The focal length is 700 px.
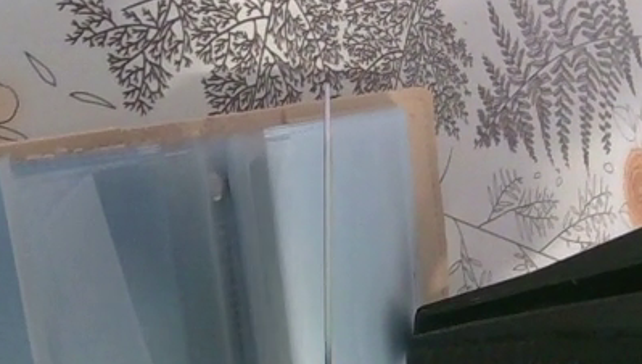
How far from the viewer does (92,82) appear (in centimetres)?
14.3

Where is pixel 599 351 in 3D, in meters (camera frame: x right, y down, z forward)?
(0.062, 0.037, 0.155)

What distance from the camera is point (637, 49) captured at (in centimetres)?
33.9

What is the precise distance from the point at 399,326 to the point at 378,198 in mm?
35

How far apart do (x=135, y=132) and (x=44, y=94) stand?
0.02 meters

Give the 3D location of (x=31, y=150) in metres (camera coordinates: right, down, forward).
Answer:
(-0.054, -0.006, 0.129)

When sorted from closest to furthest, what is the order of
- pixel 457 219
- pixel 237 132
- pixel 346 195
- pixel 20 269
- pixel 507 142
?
pixel 20 269 < pixel 237 132 < pixel 346 195 < pixel 457 219 < pixel 507 142

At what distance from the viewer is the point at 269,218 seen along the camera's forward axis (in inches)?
6.05

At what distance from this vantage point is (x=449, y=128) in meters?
0.23

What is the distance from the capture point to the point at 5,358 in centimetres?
12.2

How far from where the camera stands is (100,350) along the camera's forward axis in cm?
13.2

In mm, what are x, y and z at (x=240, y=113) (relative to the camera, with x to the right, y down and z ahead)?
(-18, -16, 157)

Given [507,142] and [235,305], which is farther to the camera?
[507,142]

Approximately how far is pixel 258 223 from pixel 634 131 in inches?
9.54

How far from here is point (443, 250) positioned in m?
0.21

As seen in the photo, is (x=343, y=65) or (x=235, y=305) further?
(x=343, y=65)

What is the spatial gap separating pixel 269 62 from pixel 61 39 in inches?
2.13

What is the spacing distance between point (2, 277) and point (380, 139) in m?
0.10

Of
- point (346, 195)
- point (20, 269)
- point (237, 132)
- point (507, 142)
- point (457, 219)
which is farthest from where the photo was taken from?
point (507, 142)

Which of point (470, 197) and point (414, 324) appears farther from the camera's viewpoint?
point (470, 197)

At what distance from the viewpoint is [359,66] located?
200mm

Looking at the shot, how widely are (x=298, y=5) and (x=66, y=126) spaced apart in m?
0.07

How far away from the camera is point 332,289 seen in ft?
0.55
